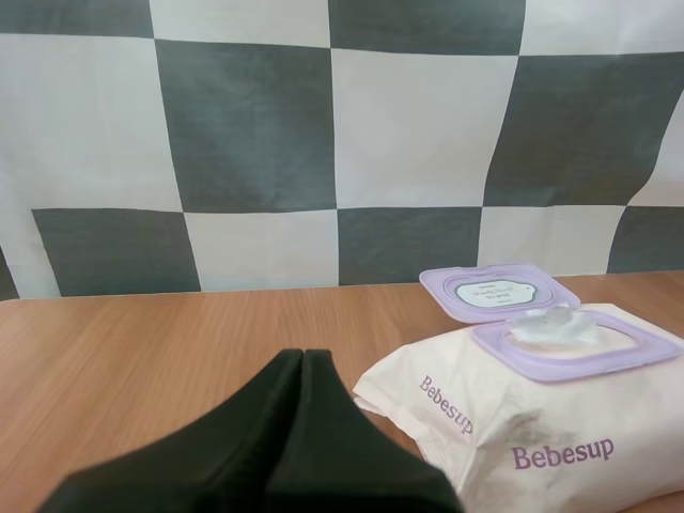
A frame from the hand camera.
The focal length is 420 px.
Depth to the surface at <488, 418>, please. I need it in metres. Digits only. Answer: 0.205
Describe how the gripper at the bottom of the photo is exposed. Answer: The gripper is very dark, showing mostly as a black shape with little surface detail.
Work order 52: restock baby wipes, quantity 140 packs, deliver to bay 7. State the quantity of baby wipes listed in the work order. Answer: 140 packs
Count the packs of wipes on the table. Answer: There is one pack of wipes on the table.
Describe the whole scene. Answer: A white pack of Bebesup wipes with its purple lid flipped open sits on the right side of a wooden table, with a wipe poking out of the opening. Behind the table is a backdrop of large dark grey and white checks. Dark gripper fingers reach in from the bottom of the view.
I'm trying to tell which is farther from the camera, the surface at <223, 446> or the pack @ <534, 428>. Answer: pack @ <534, 428>
